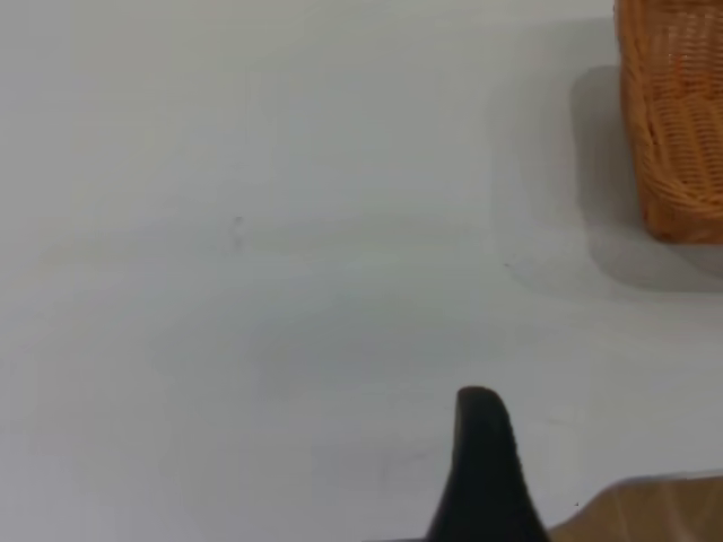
From where this photo was taken, how far away is the basket, in inches? Just the number.
20.1
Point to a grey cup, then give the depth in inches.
can't see any grey cup
